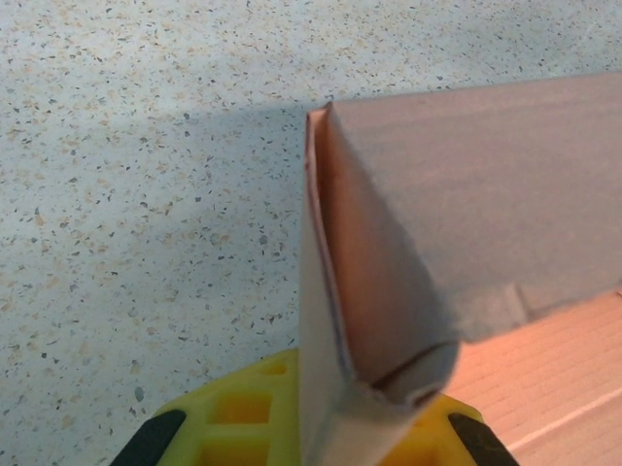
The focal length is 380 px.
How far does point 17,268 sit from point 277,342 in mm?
118

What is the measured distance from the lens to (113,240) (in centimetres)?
17.5

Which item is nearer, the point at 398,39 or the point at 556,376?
the point at 556,376

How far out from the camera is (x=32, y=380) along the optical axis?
0.486 ft

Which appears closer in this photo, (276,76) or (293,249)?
(293,249)

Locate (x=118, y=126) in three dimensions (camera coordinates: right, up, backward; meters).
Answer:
(-0.102, 0.056, -0.199)

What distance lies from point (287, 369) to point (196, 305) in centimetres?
10.2

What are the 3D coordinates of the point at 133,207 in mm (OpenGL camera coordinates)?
(-86, 12, -183)

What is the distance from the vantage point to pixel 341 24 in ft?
0.858

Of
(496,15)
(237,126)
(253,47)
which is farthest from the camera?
(496,15)

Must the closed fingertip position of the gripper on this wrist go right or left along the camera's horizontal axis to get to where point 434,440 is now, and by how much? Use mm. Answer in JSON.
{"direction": "right", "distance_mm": 17}

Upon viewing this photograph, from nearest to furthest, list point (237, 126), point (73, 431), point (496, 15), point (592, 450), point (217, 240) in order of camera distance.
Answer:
point (592, 450) → point (73, 431) → point (217, 240) → point (237, 126) → point (496, 15)

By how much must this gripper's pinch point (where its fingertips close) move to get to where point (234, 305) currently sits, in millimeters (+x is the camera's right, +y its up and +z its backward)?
(-36, 1, -81)

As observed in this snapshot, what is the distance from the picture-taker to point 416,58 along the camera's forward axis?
0.858 ft

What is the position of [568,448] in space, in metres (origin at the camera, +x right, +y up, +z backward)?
(0.077, -0.064, -0.112)

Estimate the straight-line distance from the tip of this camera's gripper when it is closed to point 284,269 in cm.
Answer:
9.5

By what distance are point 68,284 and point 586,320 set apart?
20.3cm

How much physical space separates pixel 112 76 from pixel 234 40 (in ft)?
0.252

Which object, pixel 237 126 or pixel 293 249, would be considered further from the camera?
pixel 237 126

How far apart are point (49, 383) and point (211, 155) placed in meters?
0.125

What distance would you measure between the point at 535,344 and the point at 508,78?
0.737ft

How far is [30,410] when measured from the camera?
0.144 m

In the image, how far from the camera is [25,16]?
0.215m

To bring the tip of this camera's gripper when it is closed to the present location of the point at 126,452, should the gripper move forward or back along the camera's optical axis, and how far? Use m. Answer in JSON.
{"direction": "back", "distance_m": 0.041}

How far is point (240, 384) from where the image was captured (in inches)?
2.83

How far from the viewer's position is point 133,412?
0.493 ft

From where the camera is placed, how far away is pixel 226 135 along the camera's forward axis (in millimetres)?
209
